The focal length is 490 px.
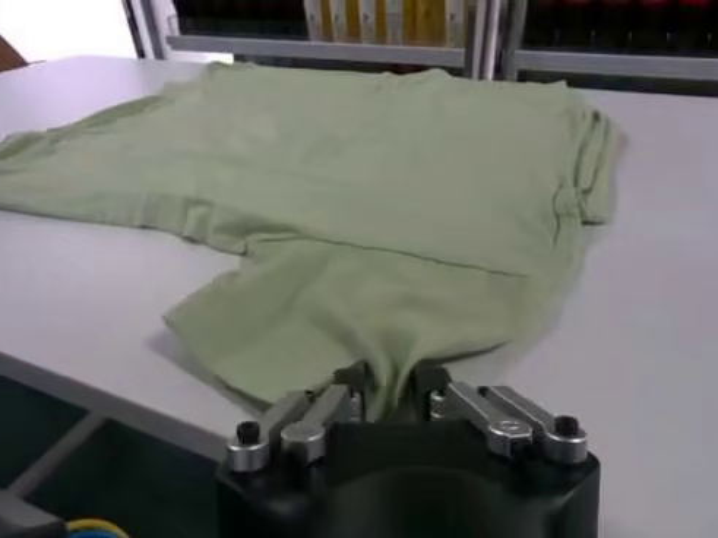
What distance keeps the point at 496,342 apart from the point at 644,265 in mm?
129

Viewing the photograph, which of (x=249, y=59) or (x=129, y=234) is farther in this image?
(x=249, y=59)

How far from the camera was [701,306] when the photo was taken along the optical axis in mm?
274

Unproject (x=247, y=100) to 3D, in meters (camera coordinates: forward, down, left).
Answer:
(0.626, -0.215, 0.141)

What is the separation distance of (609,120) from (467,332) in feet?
1.174

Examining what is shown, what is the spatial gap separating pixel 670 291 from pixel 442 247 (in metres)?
0.143

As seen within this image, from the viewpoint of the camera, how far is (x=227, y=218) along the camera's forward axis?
0.373 metres

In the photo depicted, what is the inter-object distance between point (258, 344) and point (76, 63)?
2.810ft

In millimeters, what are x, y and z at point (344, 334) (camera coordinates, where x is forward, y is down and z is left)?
(258, 35, 7)

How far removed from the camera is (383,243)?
0.340 meters

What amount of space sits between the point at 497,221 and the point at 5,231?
15.49 inches

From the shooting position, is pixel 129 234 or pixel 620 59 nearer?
pixel 129 234

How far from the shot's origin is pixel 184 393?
9.87 inches

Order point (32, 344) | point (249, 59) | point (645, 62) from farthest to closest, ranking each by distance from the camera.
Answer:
point (249, 59) > point (645, 62) > point (32, 344)

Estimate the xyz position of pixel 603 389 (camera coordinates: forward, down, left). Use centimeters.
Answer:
(23.4, 6.0, -12.1)

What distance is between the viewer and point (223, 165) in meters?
0.469

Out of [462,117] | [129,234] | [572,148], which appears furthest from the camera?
[462,117]

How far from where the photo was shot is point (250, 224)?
0.368 meters

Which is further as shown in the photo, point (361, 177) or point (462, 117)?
point (462, 117)

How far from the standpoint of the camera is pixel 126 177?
0.457 meters

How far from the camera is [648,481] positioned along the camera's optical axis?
0.195 meters

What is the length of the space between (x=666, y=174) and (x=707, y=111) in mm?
166

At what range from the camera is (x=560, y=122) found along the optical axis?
19.76 inches
